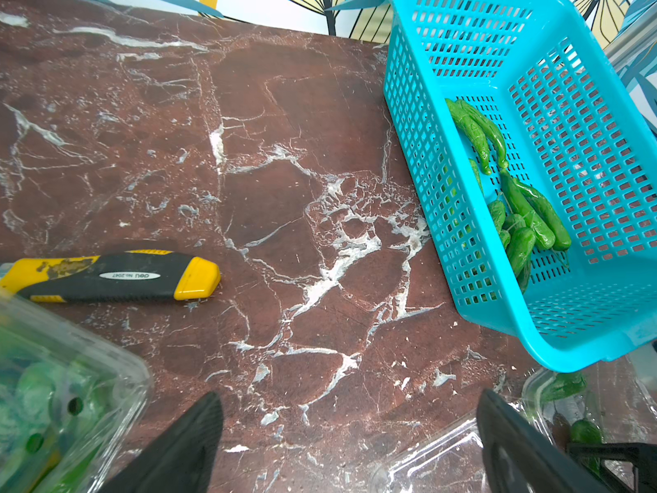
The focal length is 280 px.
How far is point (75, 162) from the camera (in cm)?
23.2
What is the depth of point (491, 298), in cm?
22.3
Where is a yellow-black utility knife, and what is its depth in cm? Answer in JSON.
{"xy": [136, 274], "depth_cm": 20.1}
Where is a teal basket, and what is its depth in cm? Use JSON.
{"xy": [514, 57], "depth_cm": 37.5}
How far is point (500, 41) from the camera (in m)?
0.355
